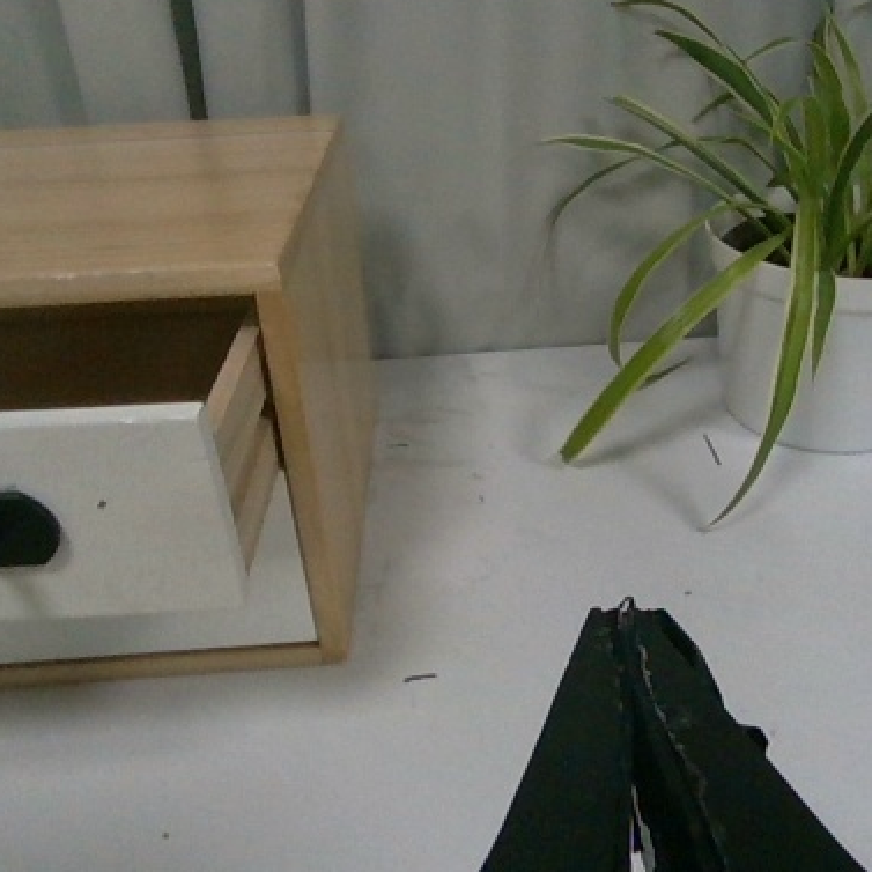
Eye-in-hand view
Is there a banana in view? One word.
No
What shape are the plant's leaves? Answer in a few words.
Long, narrow and pointed
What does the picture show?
A black gripper points over a white surface with a wooden cabinet, its white-fronted drawer pulled open, and a leafy green plant in a white pot.
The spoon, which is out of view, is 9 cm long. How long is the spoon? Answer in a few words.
9 cm
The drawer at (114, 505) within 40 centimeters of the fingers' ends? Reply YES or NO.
YES
